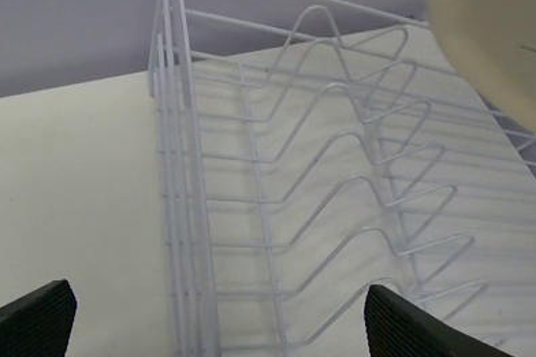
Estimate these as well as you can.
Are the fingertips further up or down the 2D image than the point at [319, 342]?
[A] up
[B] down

[A]

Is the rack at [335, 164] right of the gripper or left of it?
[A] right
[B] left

[A]

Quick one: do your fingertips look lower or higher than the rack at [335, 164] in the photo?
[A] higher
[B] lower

[B]

